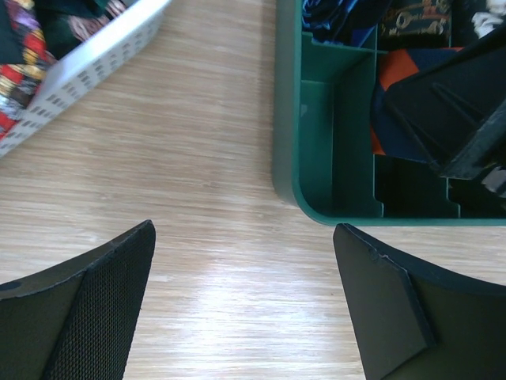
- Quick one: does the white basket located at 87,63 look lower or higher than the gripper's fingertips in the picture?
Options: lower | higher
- higher
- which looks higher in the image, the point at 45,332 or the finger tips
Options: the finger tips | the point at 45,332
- the finger tips
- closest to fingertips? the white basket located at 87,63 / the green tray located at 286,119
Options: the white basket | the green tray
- the green tray
